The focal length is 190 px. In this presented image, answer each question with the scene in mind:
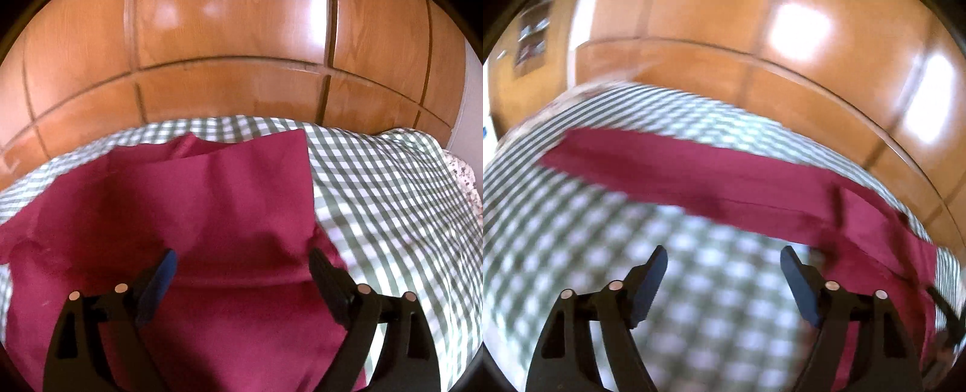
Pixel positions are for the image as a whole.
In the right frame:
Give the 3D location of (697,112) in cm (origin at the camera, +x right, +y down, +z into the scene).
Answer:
(-5.1, -16.4, 31.1)

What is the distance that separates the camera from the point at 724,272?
0.14 m

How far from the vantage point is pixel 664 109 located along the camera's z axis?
0.30m

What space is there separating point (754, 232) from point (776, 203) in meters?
0.05

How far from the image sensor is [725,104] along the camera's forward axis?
0.36 meters

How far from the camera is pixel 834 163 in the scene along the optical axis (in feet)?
1.06

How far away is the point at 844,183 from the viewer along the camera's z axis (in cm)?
27.7

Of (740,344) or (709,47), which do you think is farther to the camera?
(709,47)

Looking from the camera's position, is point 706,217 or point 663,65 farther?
point 663,65

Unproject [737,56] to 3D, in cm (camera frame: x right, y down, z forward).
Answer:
(3.0, -34.3, 33.8)

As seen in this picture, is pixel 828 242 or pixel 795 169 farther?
pixel 795 169

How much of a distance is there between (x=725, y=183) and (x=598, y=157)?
0.16 metres

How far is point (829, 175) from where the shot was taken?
276 millimetres

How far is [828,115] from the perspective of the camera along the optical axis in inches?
13.87

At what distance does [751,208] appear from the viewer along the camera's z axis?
0.19m

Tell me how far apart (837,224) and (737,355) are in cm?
19.4

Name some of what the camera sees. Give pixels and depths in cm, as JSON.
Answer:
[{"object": "garment", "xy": [724, 183], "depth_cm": 20.3}]

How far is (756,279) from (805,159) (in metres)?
0.24
